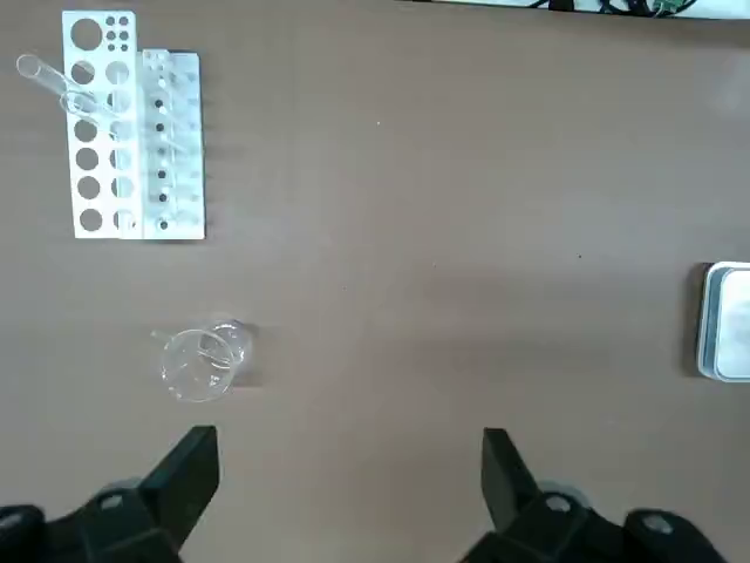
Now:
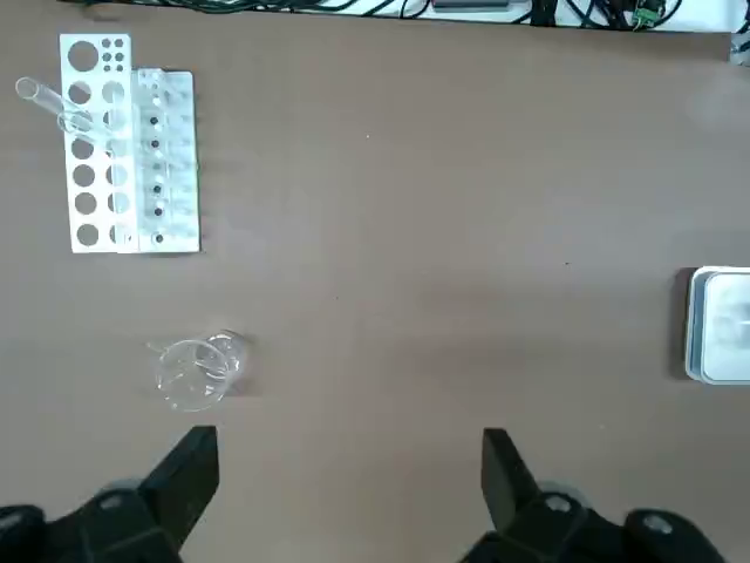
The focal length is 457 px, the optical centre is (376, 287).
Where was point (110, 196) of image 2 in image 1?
[114, 180]
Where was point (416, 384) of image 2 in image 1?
[424, 377]
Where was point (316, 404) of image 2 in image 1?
[322, 395]
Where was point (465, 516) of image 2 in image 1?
[471, 511]
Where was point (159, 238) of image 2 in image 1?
[164, 225]
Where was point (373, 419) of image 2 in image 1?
[379, 412]
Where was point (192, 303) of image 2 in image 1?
[197, 291]
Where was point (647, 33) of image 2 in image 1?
[669, 19]
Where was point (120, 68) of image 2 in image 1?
[124, 48]
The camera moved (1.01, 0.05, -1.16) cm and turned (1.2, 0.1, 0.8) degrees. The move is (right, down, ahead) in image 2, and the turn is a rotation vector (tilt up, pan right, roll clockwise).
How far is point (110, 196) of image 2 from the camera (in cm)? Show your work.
Match in image 1: (114, 180)
Lens distortion: small
Corrected for the turn = (114, 180) rotated by (-1.2, -0.1, -0.8) degrees = (113, 194)
Disparity in x = 113 - 110 = 3 px, too small to triangulate
Estimated depth ≈ 47.7 cm
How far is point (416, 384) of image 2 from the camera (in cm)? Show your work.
Match in image 1: (424, 377)
Lens distortion: small
Corrected for the turn = (424, 377) rotated by (-1.2, -0.1, -0.8) degrees = (425, 386)
Disparity in x = 425 - 416 = 9 px, too small to triangulate
Estimated depth ≈ 59.1 cm
